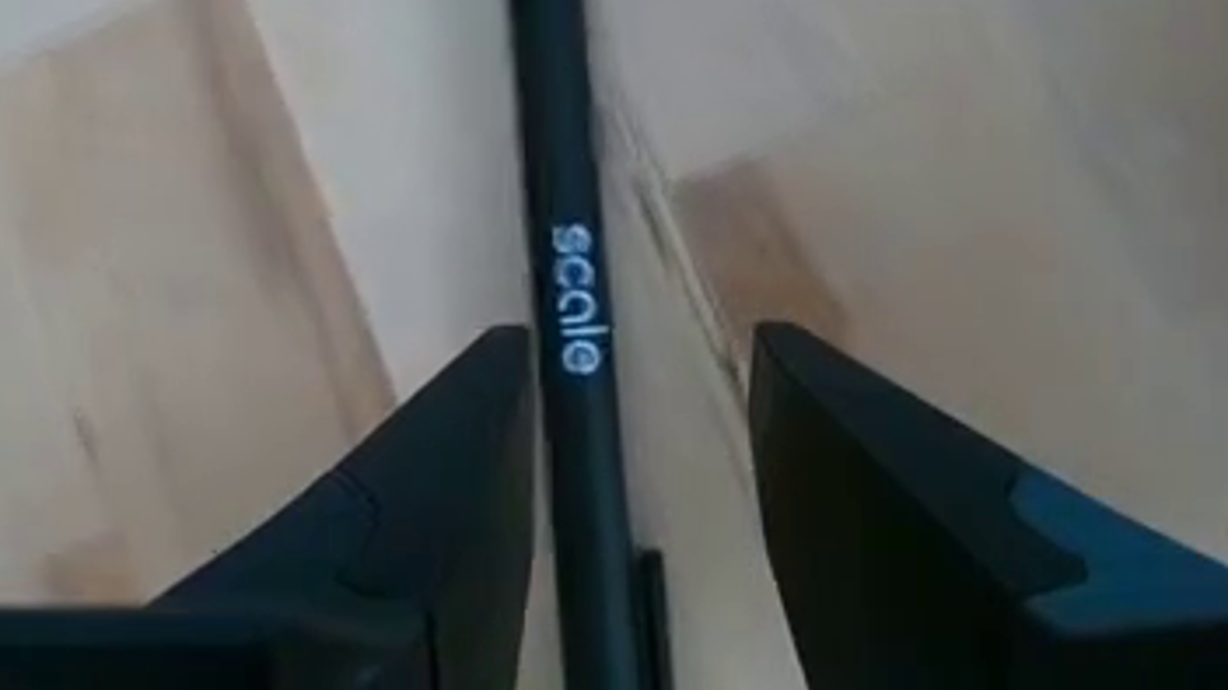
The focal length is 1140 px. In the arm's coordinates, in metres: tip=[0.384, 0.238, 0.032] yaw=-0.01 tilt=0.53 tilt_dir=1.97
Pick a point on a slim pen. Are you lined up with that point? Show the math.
Slim pen: at (568, 246)
Spot straight below the gripper: (692, 359)
Offset right in the image ≈ -0.015 m
Offset up in the image ≈ 0.014 m
Image right, in the arm's axes = (cos(yaw), sin(yaw)) = (cos(-0.01), sin(-0.01)) = (1.000, -0.010)
Image up, in the arm's axes = (-sin(yaw), cos(yaw)) = (0.010, 1.000)
Move = offset right × image right + offset up × image up = -0.015 × (1.000, -0.010) + 0.014 × (0.010, 1.000) = (-0.015, 0.014) m
Target = tip + move = (0.384, 0.238) + (-0.015, 0.014) = (0.369, 0.252) m
Distance to move = √((-0.015)² + 0.014²) = 0.021 m
Lined up (within 0.02 m)? 0.021 ≥ 0.02, so no
